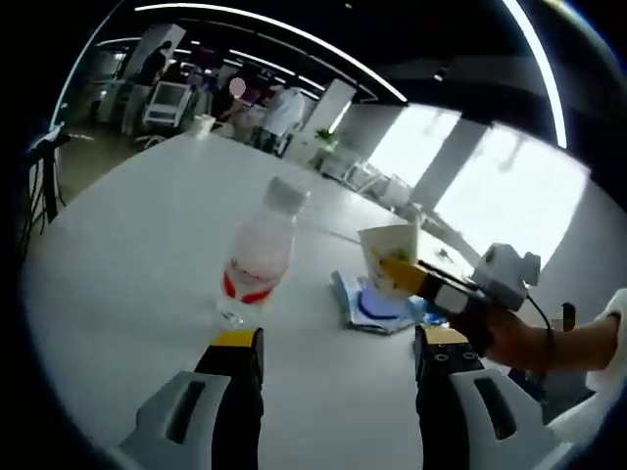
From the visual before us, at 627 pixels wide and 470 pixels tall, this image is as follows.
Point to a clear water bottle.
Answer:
[257, 257]

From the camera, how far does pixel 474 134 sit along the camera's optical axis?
7.519 ft

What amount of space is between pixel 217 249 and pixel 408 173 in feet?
12.045

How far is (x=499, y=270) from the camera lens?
17.4 centimetres

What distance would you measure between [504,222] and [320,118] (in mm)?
4836

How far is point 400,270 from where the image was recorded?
19.6 centimetres

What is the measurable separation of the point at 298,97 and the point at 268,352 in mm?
2560

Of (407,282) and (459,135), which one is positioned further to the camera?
(459,135)

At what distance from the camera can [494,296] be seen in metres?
0.176

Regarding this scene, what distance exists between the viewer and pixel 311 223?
1.799ft

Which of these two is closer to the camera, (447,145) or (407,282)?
(407,282)

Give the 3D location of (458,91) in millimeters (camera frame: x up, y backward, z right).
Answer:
(2557, -2394, 2143)

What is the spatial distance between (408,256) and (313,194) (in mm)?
601

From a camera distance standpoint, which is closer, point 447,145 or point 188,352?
point 188,352

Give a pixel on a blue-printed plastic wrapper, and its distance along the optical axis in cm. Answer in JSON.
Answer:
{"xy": [377, 309], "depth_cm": 37.0}

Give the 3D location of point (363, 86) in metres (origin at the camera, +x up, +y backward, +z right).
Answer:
(3.925, -4.211, 0.786)

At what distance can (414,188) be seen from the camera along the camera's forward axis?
3.190 m

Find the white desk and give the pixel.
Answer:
(127,255)

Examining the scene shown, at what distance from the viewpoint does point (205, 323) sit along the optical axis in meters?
0.188

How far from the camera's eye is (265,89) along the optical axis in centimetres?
235.7
